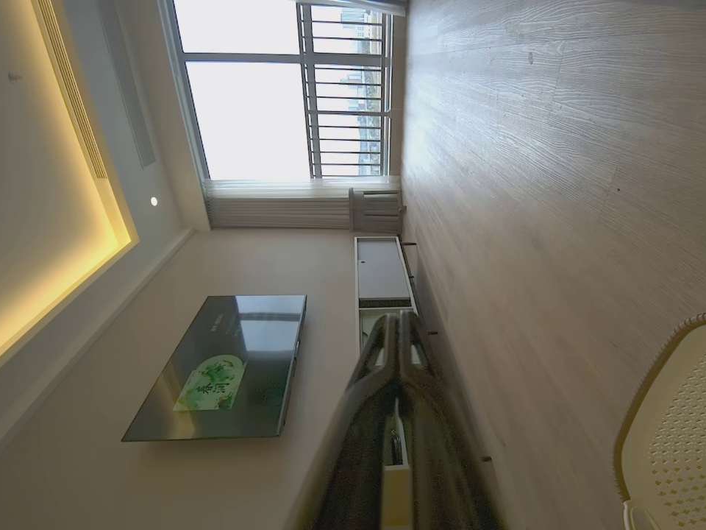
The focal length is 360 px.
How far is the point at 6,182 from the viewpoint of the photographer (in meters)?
2.52

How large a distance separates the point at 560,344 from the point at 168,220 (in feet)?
13.43

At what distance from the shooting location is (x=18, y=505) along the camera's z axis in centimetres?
174.0

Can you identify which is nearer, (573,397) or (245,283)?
(573,397)

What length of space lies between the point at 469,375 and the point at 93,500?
1792 mm

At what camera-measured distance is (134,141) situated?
3.63m

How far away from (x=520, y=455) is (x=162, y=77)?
13.964ft

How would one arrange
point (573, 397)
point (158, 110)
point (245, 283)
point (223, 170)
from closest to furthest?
point (573, 397)
point (245, 283)
point (158, 110)
point (223, 170)

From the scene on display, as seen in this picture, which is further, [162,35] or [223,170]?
[223,170]

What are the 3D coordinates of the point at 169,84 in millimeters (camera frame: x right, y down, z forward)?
(-1773, -1758, 3714)

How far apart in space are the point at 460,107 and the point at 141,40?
3436 millimetres

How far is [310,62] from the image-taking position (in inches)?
147.30

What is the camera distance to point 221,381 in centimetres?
212.4

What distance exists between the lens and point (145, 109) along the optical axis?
3806mm

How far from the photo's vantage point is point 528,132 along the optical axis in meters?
0.96

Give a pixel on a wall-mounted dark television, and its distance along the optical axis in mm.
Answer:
(226,368), 2212 mm

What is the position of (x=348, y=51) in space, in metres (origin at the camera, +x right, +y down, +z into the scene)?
(-0.042, -2.120, 3.625)

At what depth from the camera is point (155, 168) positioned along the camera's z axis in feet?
12.89
